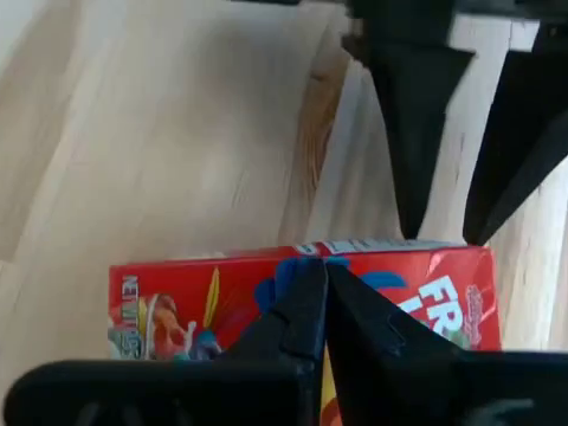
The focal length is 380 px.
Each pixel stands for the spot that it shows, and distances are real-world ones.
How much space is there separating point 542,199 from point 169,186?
17.6cm

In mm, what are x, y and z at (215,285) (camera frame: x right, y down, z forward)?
(-19, 20, 106)

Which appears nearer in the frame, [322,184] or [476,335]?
[476,335]

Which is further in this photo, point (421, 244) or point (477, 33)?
point (477, 33)

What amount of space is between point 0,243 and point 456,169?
0.180 metres

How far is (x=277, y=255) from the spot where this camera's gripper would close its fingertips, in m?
0.015

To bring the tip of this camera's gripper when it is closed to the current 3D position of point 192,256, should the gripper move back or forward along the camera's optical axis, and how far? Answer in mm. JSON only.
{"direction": "forward", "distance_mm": 29}

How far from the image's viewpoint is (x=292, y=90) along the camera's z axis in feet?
0.508

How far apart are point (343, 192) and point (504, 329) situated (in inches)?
3.95

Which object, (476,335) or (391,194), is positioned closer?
(476,335)

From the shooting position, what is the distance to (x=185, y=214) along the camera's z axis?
0.457 ft

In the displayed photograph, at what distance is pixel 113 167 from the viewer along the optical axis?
134 millimetres

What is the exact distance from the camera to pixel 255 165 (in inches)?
5.82

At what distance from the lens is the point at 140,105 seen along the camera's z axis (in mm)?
138

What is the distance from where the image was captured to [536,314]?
0.180 metres

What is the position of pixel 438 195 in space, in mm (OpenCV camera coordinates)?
(69, -8, 170)

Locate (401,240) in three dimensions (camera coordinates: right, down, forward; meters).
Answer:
(0.042, 0.010, 0.136)

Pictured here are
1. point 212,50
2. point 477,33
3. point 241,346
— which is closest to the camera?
point 241,346

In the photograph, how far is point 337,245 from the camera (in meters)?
0.126

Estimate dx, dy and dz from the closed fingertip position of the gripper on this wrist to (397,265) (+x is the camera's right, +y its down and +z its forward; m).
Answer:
(0.024, -0.002, 0.009)

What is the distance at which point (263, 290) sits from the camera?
0.345 ft

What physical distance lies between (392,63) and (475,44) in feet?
0.355

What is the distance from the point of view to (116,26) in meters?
0.138

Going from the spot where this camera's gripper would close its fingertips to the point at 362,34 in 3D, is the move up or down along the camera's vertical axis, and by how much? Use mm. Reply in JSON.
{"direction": "up", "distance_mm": 68}

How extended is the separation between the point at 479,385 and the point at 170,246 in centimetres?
11.7

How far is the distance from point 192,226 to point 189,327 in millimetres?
44

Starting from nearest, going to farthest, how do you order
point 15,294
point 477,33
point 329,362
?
1. point 329,362
2. point 15,294
3. point 477,33
